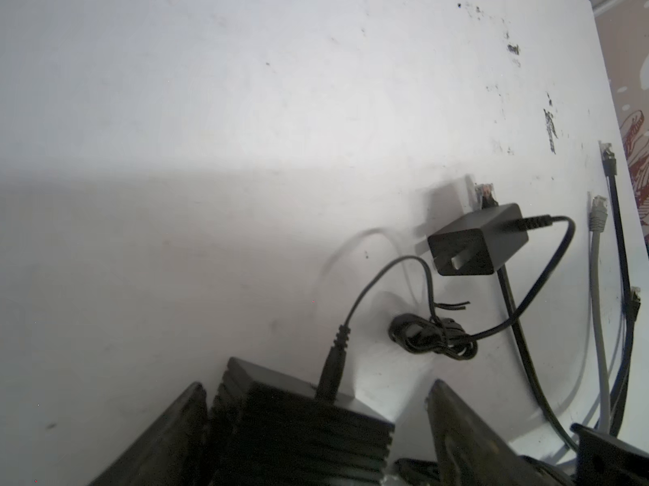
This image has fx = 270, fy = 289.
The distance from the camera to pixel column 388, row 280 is 154mm.
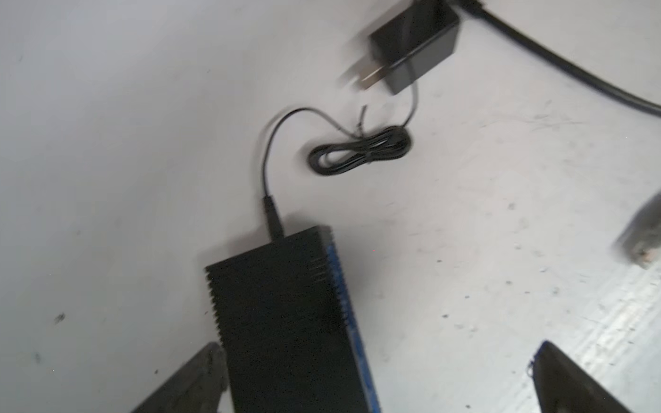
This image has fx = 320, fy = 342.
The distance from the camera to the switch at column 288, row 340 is 171mm.
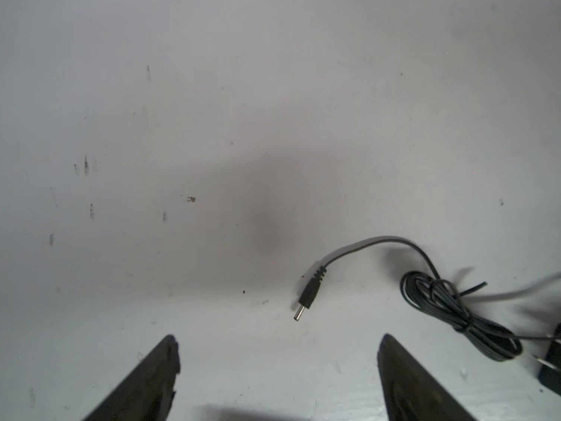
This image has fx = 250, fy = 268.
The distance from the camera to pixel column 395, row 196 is 169mm.
